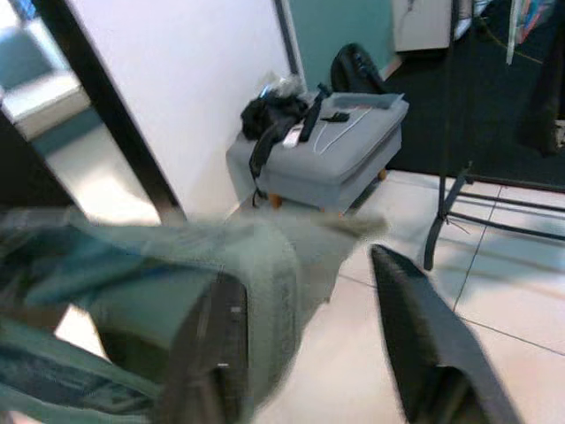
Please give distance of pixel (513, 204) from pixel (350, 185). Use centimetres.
About 53.7 centimetres.
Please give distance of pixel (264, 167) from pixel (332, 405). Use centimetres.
About 72.6 centimetres.
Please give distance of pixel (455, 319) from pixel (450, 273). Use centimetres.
About 106.1 centimetres.
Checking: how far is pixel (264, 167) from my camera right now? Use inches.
About 47.6 inches.
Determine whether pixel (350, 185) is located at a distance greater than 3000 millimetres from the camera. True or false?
False.
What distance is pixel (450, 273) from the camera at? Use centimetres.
About 103.3 centimetres.
